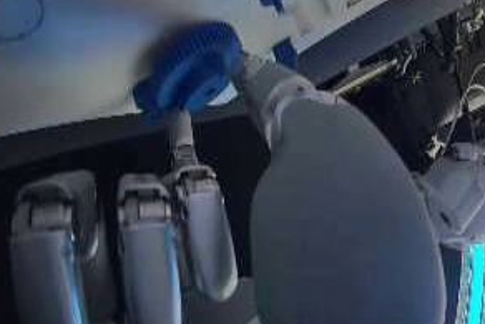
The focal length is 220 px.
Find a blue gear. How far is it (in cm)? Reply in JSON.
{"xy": [198, 65], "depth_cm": 12.1}
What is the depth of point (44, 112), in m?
0.10
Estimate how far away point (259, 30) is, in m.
0.15
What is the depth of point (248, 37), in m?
0.16
